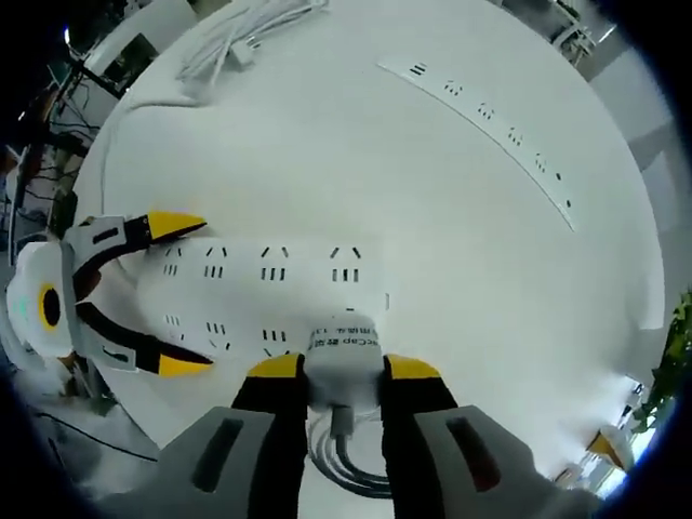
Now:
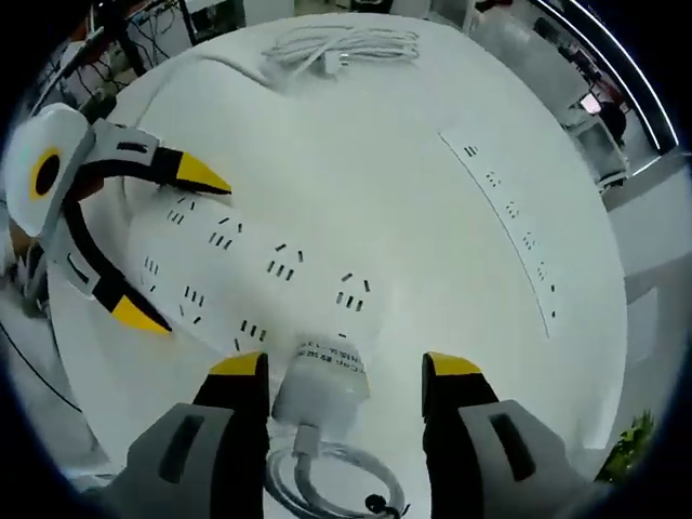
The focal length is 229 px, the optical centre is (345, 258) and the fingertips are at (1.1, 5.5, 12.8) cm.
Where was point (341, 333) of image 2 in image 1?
[348, 307]
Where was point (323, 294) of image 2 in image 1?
[319, 278]
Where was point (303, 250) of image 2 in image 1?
[286, 245]
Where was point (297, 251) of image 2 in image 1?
[281, 248]
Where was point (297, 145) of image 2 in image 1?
[246, 147]
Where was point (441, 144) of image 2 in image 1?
[384, 75]
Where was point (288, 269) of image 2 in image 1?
[279, 269]
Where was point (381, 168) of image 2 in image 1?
[333, 129]
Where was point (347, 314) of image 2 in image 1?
[347, 287]
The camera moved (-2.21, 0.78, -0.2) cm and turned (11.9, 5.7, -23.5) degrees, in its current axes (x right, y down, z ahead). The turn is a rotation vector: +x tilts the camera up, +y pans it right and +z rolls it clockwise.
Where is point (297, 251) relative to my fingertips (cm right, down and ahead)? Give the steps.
Match in image 1: (281, 248)
Lens distortion: small
With the camera's turn undone = (281, 248) rotated by (-11.9, -5.7, 23.5) degrees = (256, 265)
Shift in x = 256 - 297 = -41 px
Pixels from centre = 256 - 345 = -89 px
Depth = (focal length * move right - pixels from centre * move ahead) / shift = (229 * (-2.21) - (-89) * (-0.2)) / (-41) = (-506.09 - 17.8) / (-41) = -523.89 / (-41) = 12.8 cm
Right of the camera = (x - centre x) * depth / focal length = (297 - 345) * 12.8 / 229 = -2.7 cm
Down from the camera = (y - centre y) * depth / focal length = (251 - 258) * 12.8 / 229 = -0.4 cm
From the fingertips = (right, down, depth) - fingertips = (-2.7, -0.4, 12.8) - (1.1, 5.5, 12.8) = (-3.8, -5.9, 0.0) cm
If I closed now, would that point be between the fingertips? no
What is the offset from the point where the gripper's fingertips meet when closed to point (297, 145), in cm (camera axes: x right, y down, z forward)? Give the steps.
Match in image 1: (246, 147)
Lens distortion: too large to triangulate
Estimated depth: about 18.4 cm
Right of the camera: about -4.3 cm
Down from the camera: about -10.1 cm
From the fingertips = (right, down, depth) - fingertips = (-4.3, -10.1, 18.4) - (1.1, 5.5, 12.8) = (-5.4, -15.6, 5.6) cm
If I closed now, would that point be between the fingertips? no
